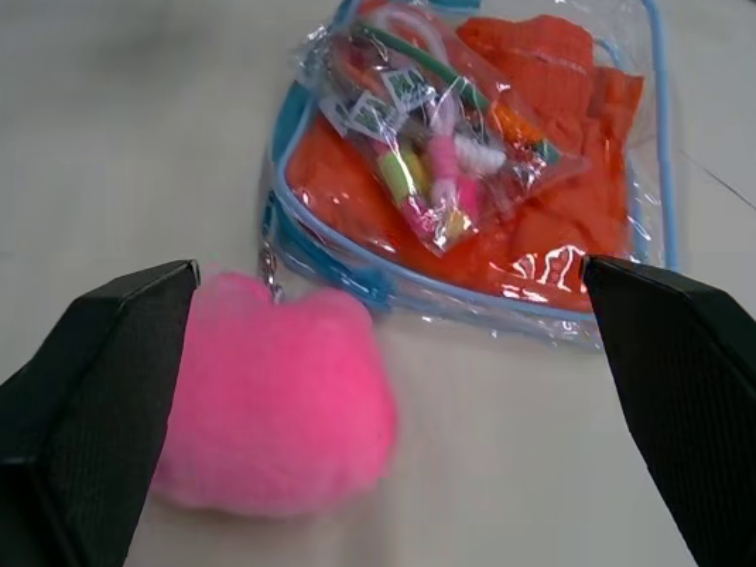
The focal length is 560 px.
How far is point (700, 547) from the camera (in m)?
0.068
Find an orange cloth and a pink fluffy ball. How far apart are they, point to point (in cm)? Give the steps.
Orange cloth: pixel (523, 256), depth ≈ 24.9 cm
Pink fluffy ball: pixel (281, 426), depth ≈ 16.0 cm
Offset in the image plane ≈ 10.4 cm
Depth offset = 24.9 - 16.0 = 8.9 cm
Straight-line distance = √(offset in the image plane² + depth offset²) = √(10.4² + 8.9²) = 13.7 cm
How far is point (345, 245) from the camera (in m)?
0.227
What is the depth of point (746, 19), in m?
0.465
